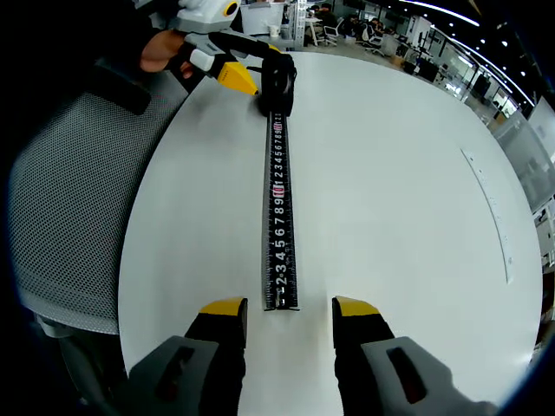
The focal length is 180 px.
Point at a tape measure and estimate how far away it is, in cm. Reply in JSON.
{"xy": [280, 273], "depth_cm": 13.6}
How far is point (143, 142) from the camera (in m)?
0.220
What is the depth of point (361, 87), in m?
0.310
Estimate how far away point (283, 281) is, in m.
0.133
